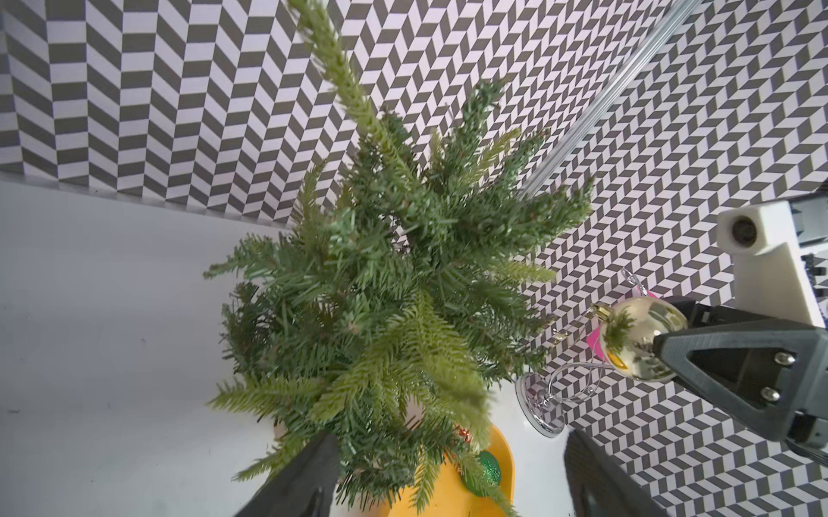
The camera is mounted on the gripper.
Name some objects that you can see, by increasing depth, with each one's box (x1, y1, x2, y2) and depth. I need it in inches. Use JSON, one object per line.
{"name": "green artificial christmas tree", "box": [205, 0, 590, 515], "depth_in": 6.9}
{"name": "clear ornament stand", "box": [515, 268, 651, 438], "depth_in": 26.4}

